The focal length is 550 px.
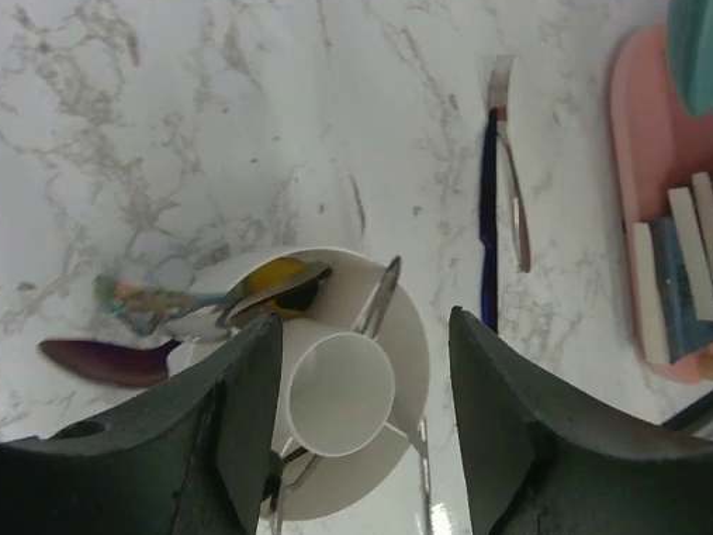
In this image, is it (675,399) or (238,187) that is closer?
(238,187)

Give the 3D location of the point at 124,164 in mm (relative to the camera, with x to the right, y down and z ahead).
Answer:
(-140, -63, 335)

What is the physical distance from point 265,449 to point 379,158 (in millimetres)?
327

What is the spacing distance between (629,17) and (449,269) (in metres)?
0.366

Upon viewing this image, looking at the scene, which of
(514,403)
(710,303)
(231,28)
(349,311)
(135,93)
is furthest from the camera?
(710,303)

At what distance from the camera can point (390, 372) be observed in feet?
0.955

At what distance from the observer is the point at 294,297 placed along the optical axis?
0.306m

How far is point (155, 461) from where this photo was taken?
0.202ft

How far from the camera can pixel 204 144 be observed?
35.8 centimetres

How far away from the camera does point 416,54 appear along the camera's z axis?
0.440 metres

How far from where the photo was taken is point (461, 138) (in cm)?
46.6

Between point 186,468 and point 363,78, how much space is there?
1.263 feet

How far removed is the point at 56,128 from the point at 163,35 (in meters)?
0.087

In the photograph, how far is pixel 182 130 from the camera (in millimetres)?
351

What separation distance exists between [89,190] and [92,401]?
12.5cm

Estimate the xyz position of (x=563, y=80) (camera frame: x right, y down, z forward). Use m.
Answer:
(0.202, -0.182, 0.527)

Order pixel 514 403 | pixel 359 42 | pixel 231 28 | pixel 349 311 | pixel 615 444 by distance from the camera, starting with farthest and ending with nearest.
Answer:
pixel 359 42
pixel 231 28
pixel 349 311
pixel 514 403
pixel 615 444

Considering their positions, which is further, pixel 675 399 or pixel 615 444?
pixel 675 399

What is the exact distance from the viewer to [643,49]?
54.5cm

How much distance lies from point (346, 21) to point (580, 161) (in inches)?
11.00

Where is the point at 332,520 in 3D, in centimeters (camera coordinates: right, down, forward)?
(-1.8, 18.9, 41.6)

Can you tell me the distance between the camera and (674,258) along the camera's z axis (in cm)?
55.0

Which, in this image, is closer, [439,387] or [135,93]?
[135,93]
